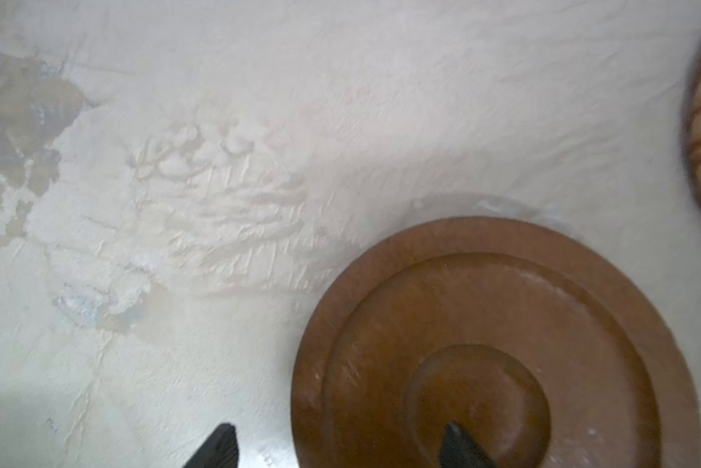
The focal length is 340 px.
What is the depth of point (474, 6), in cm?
11.0
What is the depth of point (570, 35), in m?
0.104
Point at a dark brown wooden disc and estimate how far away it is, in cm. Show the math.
Pixel: (481, 326)
Opposite edges: (292, 389), (693, 389)
Span in the image = 693 − 292 = 401 px
Real span ≈ 10.8 cm
Depth = focal length × real span ÷ span in the image = 340 × 10.8 ÷ 401 = 9.2 cm
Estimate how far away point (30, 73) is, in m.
0.144
